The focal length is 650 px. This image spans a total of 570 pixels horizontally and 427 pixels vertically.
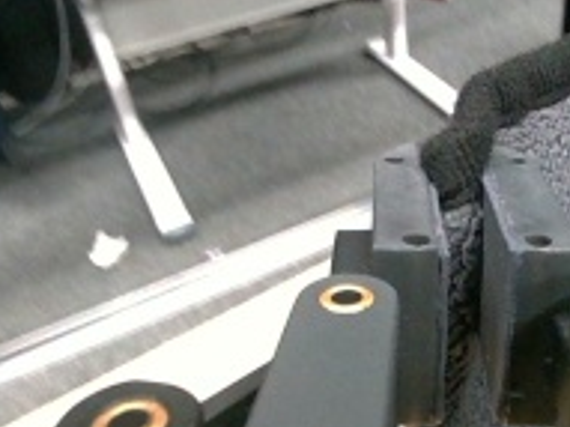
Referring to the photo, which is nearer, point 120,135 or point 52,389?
point 52,389

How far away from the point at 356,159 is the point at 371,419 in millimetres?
1448

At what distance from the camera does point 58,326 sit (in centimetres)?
124.2

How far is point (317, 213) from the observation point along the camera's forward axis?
1376 mm

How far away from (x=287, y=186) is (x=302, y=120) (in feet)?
0.834

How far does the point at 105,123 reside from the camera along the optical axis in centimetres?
174.5

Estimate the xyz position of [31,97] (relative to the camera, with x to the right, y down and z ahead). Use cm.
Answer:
(-66.2, -31.2, 181.5)

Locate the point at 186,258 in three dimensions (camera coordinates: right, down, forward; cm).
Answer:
(-18.8, 8.6, 133.8)

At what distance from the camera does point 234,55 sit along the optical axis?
1.926m

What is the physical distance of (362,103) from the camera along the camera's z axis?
1.654 metres

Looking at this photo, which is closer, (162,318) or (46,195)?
(162,318)

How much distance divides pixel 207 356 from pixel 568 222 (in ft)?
1.090

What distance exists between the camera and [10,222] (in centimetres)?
151.0

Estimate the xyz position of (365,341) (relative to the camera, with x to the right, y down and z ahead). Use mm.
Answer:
(8, 12, 63)

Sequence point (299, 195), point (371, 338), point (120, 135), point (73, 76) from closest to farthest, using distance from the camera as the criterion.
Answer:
point (371, 338)
point (299, 195)
point (120, 135)
point (73, 76)

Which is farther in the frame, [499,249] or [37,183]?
[37,183]

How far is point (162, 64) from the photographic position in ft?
6.388

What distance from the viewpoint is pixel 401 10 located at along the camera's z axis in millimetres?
1671

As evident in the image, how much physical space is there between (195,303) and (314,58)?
90.7 cm

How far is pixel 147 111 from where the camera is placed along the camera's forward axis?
1766mm

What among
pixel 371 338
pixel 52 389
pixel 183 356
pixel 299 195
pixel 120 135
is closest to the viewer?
pixel 371 338

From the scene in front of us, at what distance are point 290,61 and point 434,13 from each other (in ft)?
1.705
